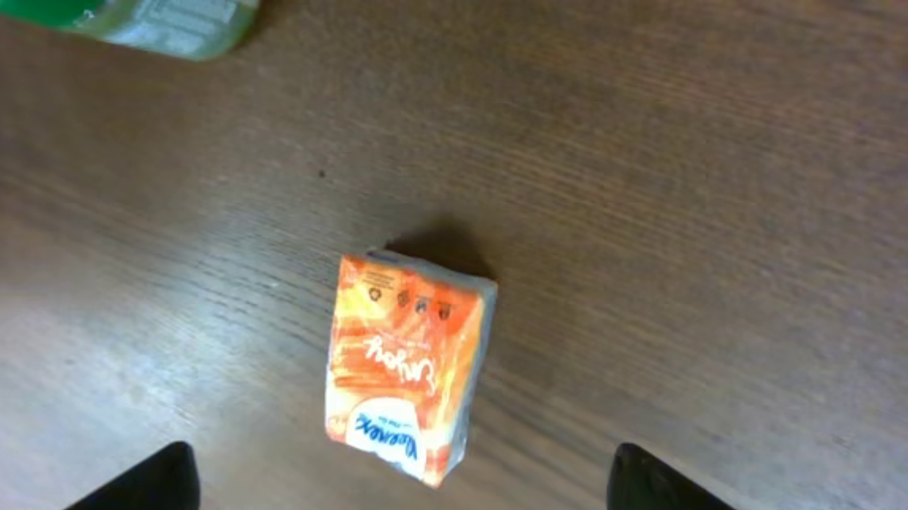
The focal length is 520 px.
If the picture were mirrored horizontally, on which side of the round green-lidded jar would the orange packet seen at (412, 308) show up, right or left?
left

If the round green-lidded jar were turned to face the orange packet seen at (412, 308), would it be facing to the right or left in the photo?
right

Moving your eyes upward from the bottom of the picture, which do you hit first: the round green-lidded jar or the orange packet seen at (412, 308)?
the orange packet

